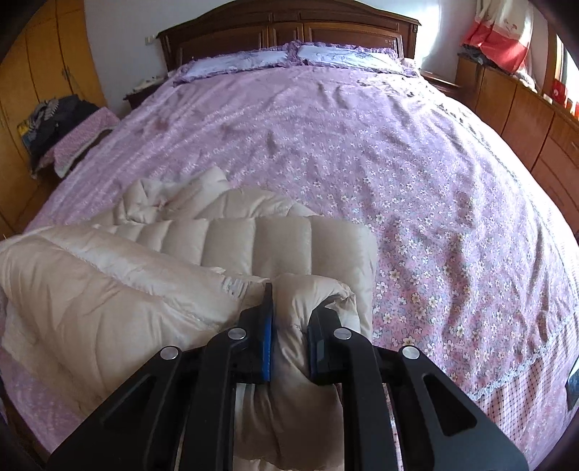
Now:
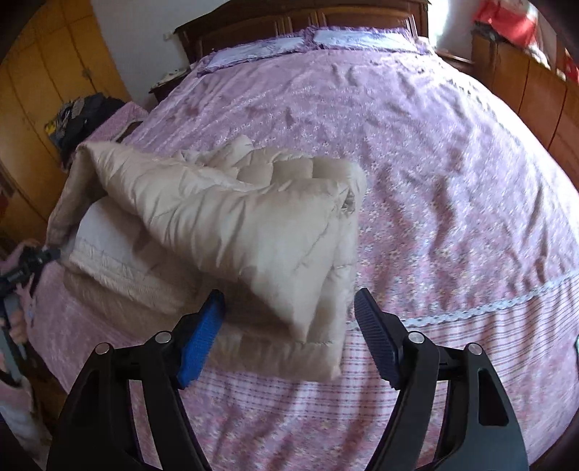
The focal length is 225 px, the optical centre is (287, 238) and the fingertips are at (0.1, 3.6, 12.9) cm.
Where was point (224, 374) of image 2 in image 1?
out of view
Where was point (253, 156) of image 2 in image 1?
[227, 201]
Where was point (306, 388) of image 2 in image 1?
out of view
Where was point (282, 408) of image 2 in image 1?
out of view
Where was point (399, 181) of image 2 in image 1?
[409, 241]
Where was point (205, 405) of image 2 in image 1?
out of view
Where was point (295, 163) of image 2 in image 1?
[286, 222]
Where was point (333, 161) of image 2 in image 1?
[337, 224]
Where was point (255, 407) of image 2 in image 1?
out of view
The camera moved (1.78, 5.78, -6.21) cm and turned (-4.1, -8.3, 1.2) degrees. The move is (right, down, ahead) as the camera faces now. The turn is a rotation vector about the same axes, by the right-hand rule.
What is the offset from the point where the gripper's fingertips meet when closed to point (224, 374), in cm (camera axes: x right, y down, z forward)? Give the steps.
Same point in image 1: out of view, so can't triangulate
Depth by eye ≈ 16.0 cm
Right of the camera ≈ -5.4 cm
Down from the camera ≈ 11.6 cm
From the fingertips = (right, down, depth) - fingertips = (-5.4, 11.6, 16.0) - (0.1, 3.6, 12.9) = (-5.5, 8.0, 3.1) cm
Is that point where the fingertips would close? no
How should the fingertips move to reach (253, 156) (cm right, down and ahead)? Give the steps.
Same point in image 1: (227, 201)
Lens distortion: too large to triangulate
Depth by eye ≈ 27.8 cm
Right of the camera ≈ -4.5 cm
Down from the camera ≈ -10.6 cm
From the fingertips = (right, down, depth) - fingertips = (-4.5, -10.6, 27.8) - (0.1, 3.6, 12.9) = (-4.6, -14.2, 14.9) cm
Is that point where the fingertips would close? no
